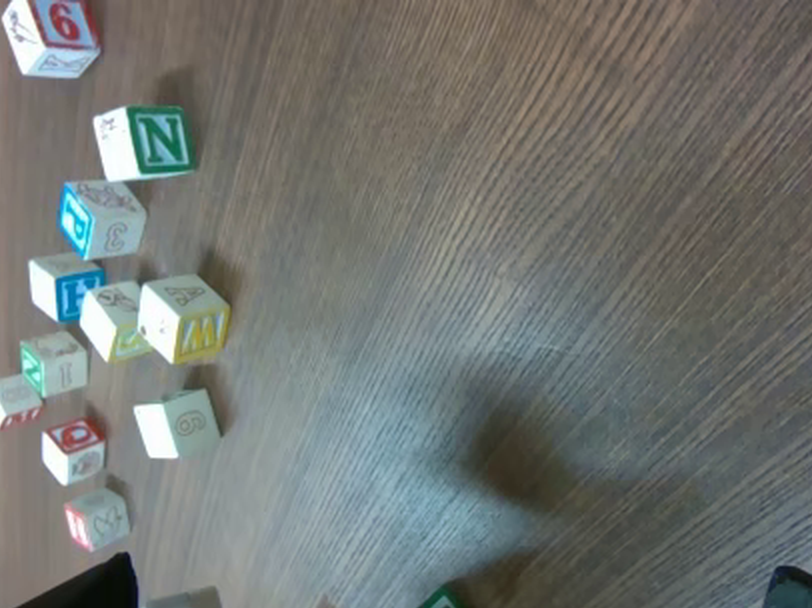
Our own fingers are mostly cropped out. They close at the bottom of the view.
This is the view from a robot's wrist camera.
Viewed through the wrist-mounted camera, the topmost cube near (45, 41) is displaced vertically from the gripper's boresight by 3 in up.
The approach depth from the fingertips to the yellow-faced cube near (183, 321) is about 8 in.
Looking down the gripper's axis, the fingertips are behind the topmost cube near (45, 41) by 11 in.
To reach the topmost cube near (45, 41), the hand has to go left.
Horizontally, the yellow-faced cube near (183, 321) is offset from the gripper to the left.
